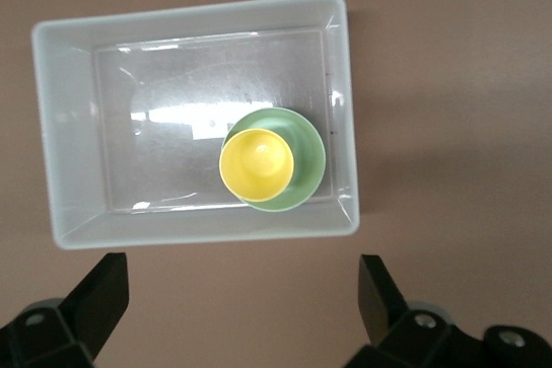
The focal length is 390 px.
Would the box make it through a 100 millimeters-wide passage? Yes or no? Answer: no
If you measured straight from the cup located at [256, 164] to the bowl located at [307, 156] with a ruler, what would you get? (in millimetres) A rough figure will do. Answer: 62 millimeters
